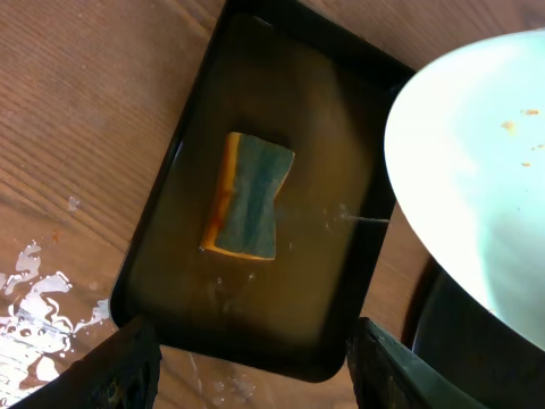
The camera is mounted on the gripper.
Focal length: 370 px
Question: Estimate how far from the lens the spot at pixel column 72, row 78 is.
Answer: about 10.2 inches

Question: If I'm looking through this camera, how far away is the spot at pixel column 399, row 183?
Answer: about 8.9 inches

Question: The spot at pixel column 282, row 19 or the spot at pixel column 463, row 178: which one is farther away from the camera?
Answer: the spot at pixel column 282, row 19

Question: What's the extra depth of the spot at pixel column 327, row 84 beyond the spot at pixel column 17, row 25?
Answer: about 3.2 inches

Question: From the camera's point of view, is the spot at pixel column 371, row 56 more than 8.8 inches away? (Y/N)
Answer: Y

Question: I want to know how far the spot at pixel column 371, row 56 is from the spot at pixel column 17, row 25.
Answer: about 10.6 inches

